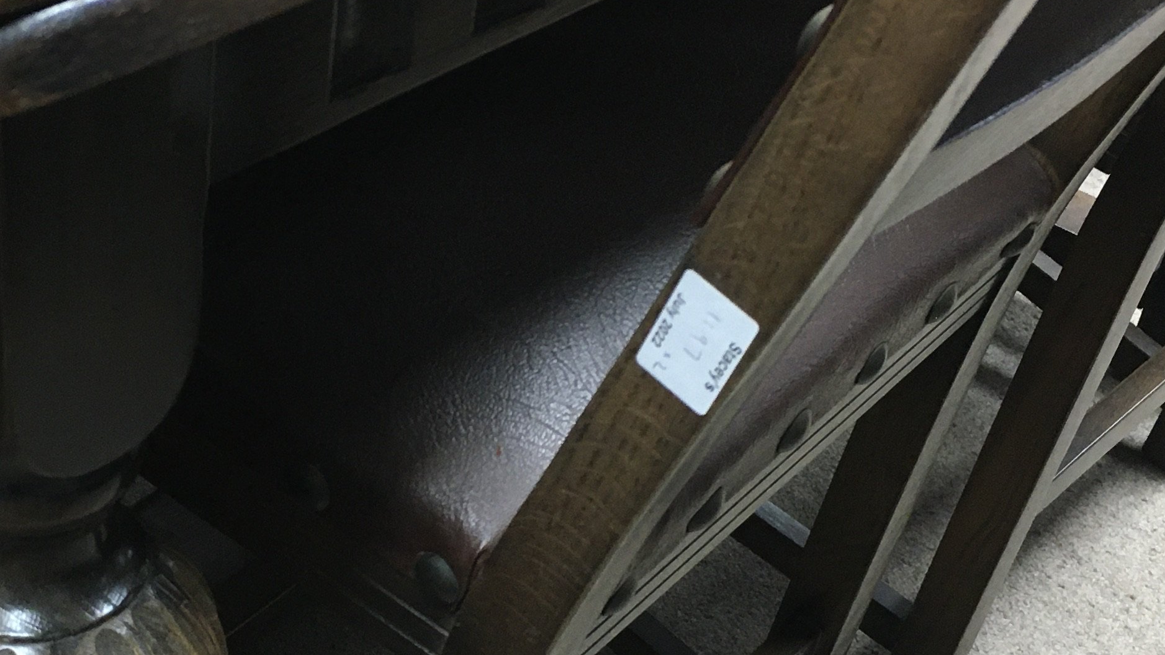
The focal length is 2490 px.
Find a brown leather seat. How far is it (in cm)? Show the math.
Location: (543, 272)
Opposite edges: (182, 415), (1023, 152)
Span in pixels = √((1023 - 182)² + (415 - 152)²) = 881 px
Real span ≈ 39.4 cm
Distance = focal length × real span / span in pixels = 2490 × 39.4 / 881 = 111.4 cm
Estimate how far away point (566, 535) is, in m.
0.976
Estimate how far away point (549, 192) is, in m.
1.142
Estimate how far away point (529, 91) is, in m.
1.197
